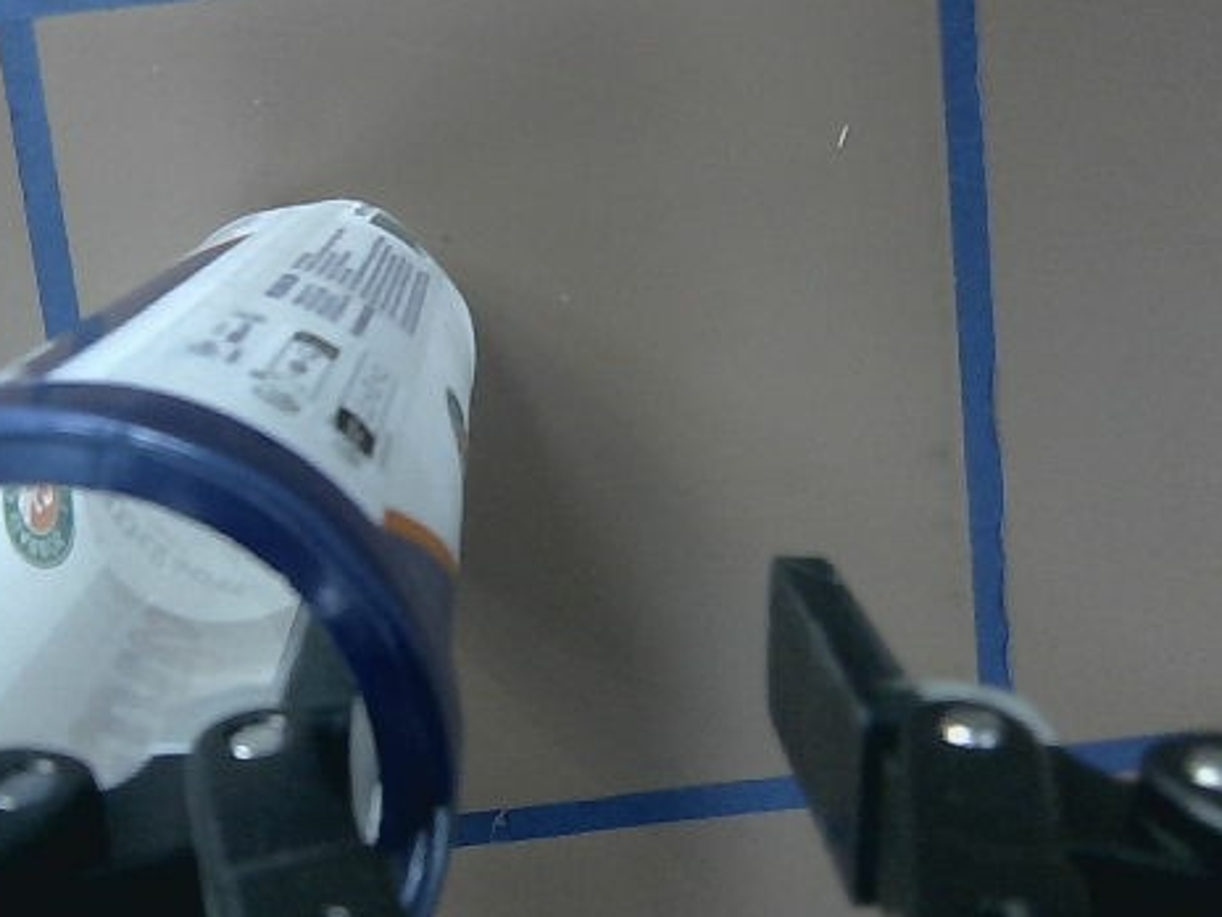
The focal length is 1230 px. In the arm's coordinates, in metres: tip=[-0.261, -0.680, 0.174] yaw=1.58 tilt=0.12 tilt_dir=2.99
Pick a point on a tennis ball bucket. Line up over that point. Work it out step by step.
Tennis ball bucket: at (306, 333)
Going straight down, the gripper lands at: (537, 416)
Error right in the picture ≈ -0.036 m
Error up in the picture ≈ 0.037 m
Picture right, in the arm's axes = (cos(yaw), sin(yaw)) = (cos(1.58), sin(1.58)) = (-0.009, 1.000)
Picture up, in the arm's axes = (-sin(yaw), cos(yaw)) = (-1.000, -0.009)
Move = error right × picture right + error up × picture up = -0.036 × (-0.009, 1.000) + 0.037 × (-1.000, -0.009) = (-0.037, -0.036) m
New position = tip + move = (-0.261, -0.680) + (-0.037, -0.036) = (-0.298, -0.716) m
Distance to move = √((-0.037)² + (-0.036)²) = 0.052 m
Lined up to begin with (within 0.02 m)? 0.052 ≥ 0.02, so no
